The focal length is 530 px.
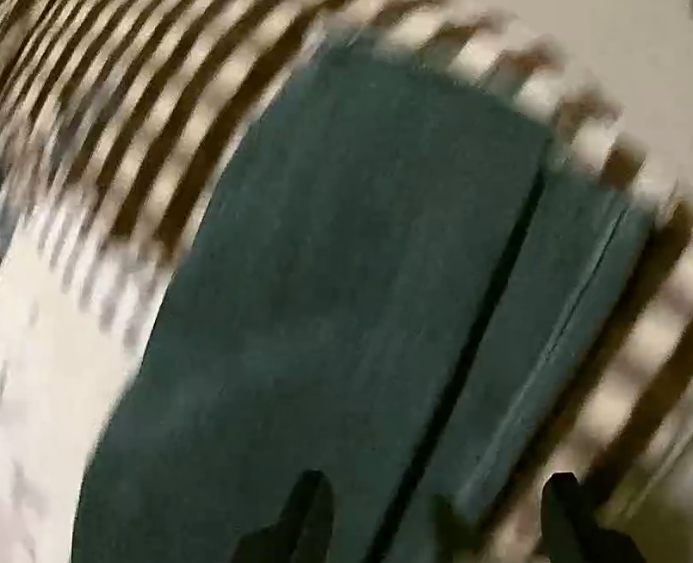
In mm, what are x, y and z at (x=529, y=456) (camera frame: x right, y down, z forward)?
(46, 44, 123)

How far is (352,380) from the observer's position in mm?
143

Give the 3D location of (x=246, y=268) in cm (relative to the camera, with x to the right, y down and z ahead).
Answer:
(-3.1, -0.4, 16.3)

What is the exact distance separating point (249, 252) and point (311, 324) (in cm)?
3.2

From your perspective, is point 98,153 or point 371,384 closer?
point 371,384

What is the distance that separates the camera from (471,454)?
5.04 inches

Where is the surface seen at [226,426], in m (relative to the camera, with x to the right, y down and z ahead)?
(-0.037, 0.043, 0.156)

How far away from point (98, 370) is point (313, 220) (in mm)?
119

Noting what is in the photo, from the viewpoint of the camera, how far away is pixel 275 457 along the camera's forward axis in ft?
0.488

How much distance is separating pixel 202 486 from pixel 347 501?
0.166ft

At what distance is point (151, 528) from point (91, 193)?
5.65 inches

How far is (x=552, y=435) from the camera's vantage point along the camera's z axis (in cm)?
12.2

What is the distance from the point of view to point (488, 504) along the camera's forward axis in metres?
0.125

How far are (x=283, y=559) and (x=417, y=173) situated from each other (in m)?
0.106

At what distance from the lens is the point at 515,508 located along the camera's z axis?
123mm

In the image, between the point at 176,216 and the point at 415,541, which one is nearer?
the point at 415,541

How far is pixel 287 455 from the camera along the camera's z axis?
5.80 inches

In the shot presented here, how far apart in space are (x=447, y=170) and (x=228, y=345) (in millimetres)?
83

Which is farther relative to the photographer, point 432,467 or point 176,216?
point 176,216

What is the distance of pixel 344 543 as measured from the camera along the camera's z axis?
137mm

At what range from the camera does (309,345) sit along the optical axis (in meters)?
0.150
